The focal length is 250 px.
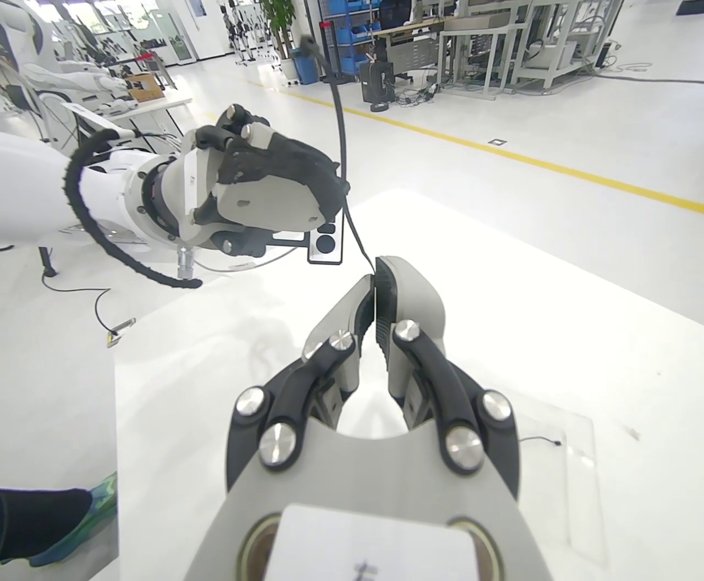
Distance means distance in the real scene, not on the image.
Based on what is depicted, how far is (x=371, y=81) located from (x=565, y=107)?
7.476ft

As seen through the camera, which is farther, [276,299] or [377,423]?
[276,299]

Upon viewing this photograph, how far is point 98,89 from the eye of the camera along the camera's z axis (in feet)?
5.379

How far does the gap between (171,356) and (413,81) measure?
15.671 feet

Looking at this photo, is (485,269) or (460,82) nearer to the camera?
(485,269)

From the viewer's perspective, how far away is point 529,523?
20.1cm

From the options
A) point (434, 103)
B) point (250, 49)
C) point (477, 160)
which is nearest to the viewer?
point (477, 160)

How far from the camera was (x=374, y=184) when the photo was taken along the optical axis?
2001 millimetres

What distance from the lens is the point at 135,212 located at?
0.184 meters

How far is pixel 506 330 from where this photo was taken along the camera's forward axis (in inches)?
12.47

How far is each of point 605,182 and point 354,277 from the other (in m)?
2.056

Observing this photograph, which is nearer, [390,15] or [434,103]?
[434,103]

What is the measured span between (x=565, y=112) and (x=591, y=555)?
11.057ft

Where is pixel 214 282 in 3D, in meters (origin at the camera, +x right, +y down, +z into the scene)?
(-0.282, 0.020, 0.434)

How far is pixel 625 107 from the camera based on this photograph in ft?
7.682

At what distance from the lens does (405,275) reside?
107 millimetres

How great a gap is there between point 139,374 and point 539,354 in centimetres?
51.5

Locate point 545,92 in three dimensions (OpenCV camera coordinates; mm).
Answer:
(2026, -2103, 2873)

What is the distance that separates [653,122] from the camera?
2.060 m

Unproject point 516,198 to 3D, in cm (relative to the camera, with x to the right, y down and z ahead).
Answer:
(95.7, -48.4, 162.6)

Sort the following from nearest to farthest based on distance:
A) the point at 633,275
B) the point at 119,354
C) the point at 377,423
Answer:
the point at 377,423 → the point at 119,354 → the point at 633,275

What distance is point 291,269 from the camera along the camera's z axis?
0.433m

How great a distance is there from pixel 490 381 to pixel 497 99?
370.2cm
